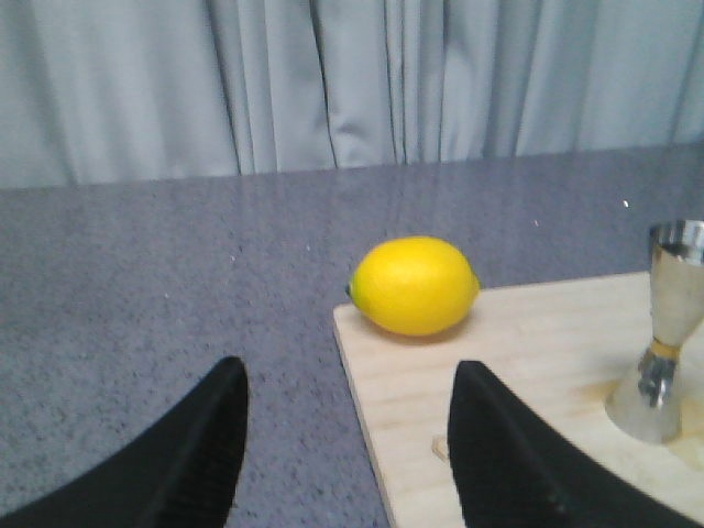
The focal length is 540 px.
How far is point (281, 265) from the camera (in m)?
0.500
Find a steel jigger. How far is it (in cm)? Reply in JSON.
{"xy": [644, 402], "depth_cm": 31.2}
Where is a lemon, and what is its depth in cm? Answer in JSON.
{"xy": [414, 285], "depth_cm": 35.3}
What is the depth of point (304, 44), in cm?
62.9
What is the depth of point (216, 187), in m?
0.648
